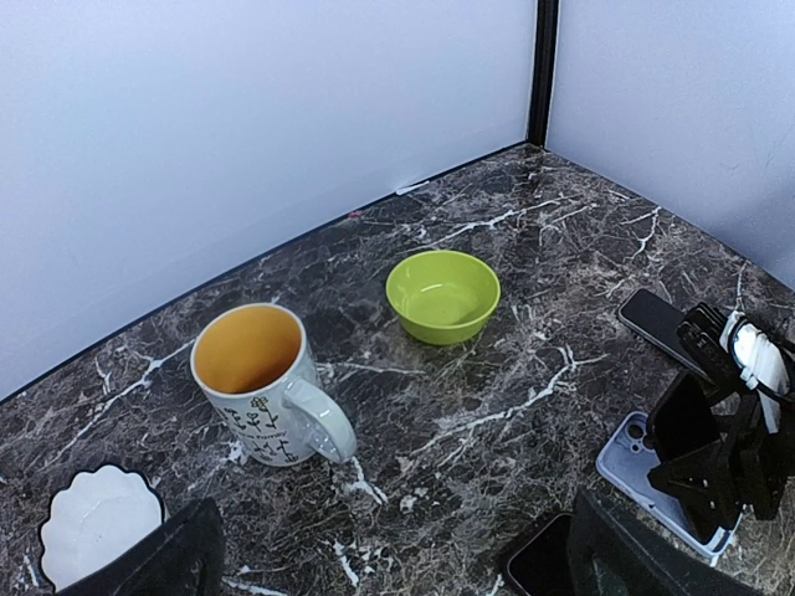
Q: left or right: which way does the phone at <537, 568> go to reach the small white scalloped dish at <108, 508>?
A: left
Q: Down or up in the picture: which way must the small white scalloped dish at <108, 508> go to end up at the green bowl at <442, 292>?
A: up
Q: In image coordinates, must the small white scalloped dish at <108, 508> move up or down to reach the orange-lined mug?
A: up
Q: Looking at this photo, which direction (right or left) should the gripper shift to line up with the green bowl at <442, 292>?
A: right
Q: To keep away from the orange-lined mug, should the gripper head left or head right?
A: right
